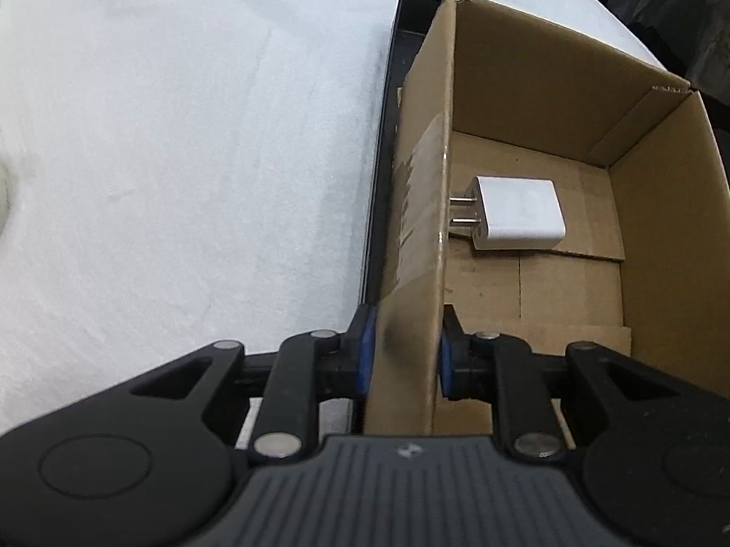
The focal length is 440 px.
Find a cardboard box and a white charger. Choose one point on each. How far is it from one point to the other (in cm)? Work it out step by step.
Cardboard box: at (503, 90), depth ≈ 21.9 cm
White charger: at (517, 214), depth ≈ 21.6 cm
Offset across the image ≈ 6.4 cm
Depth offset = 21.9 − 21.6 = 0.3 cm
Distance = √(offset across the image² + depth offset²) = √(6.4² + 0.3²) = 6.4 cm
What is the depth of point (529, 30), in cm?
18.4
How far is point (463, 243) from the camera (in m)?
0.229
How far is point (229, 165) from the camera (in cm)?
21.6
